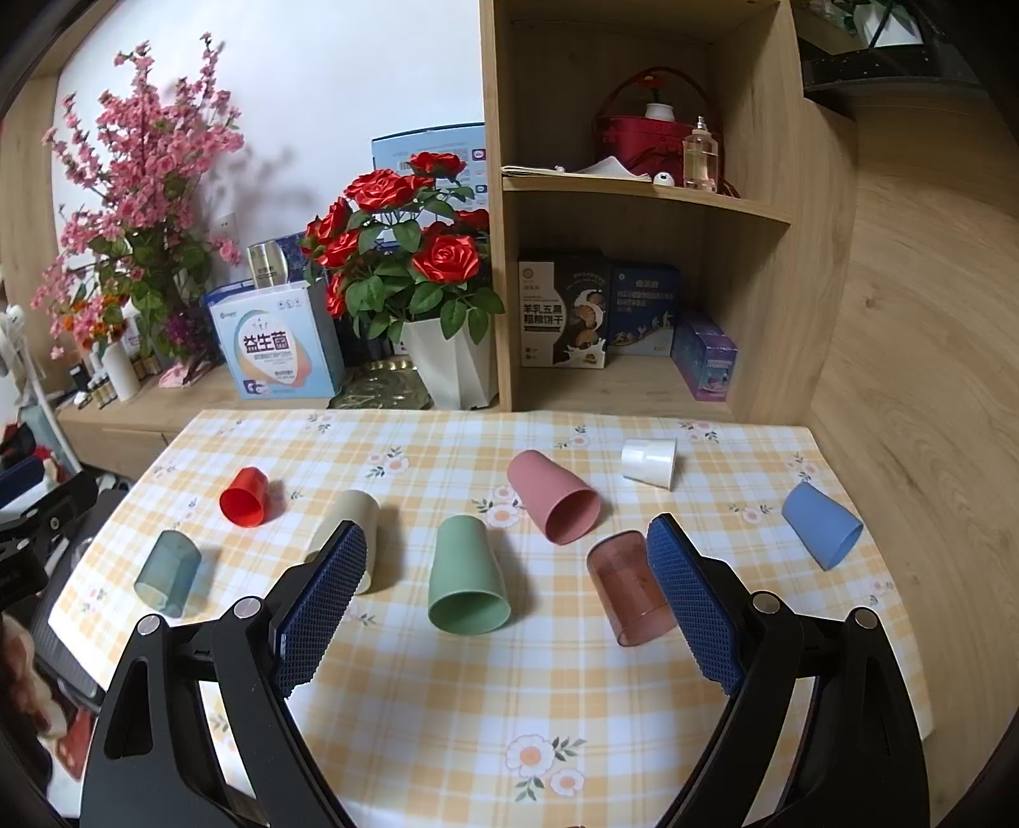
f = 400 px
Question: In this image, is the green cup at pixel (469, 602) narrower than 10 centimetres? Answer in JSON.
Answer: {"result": true}

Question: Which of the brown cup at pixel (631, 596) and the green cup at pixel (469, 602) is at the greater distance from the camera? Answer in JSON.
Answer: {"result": "green cup"}

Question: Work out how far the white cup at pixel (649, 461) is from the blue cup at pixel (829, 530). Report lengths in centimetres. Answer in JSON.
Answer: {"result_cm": 24.8}

